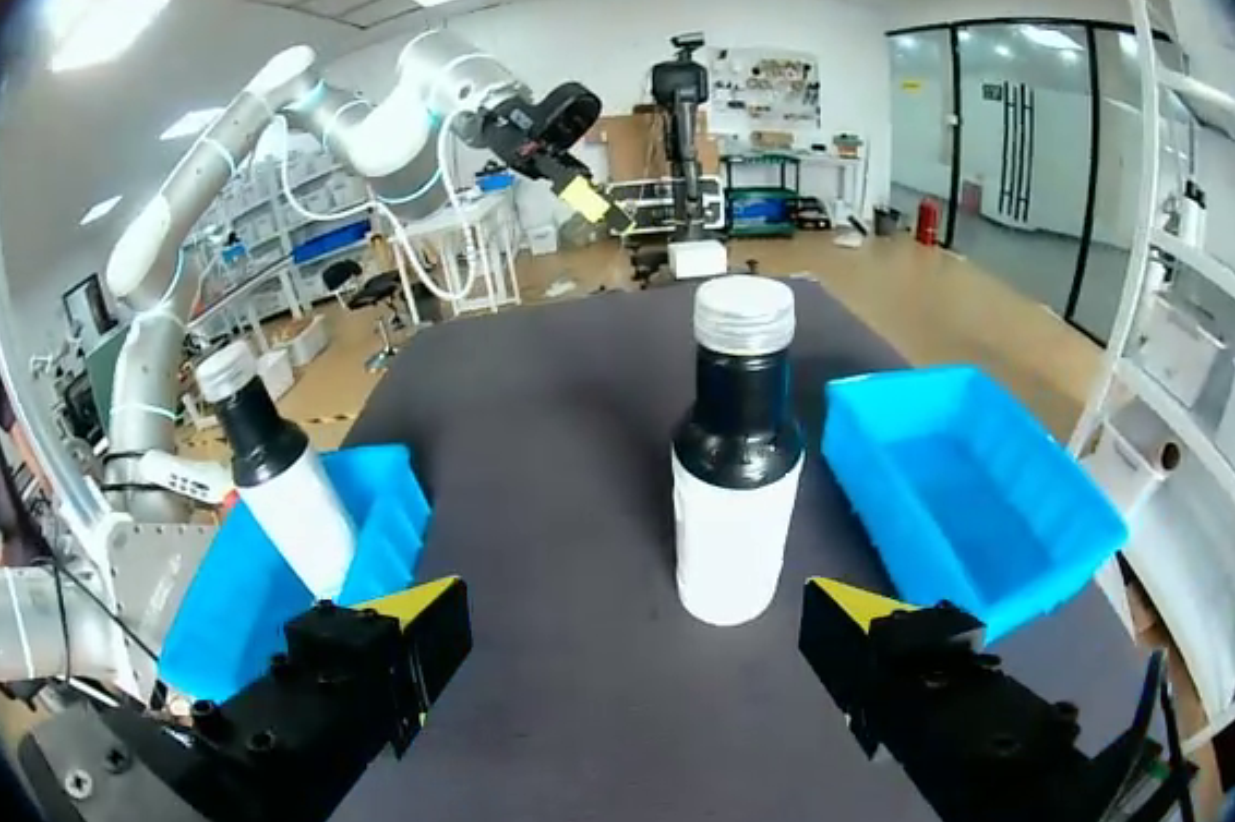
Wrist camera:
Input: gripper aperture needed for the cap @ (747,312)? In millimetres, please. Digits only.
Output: 39
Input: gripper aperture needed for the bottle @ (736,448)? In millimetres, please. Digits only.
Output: 59
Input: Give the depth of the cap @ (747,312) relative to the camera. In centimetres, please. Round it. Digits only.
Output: 16
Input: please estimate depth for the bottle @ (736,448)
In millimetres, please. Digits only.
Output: 191
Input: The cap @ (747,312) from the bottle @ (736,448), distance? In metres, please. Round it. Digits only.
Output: 0.06
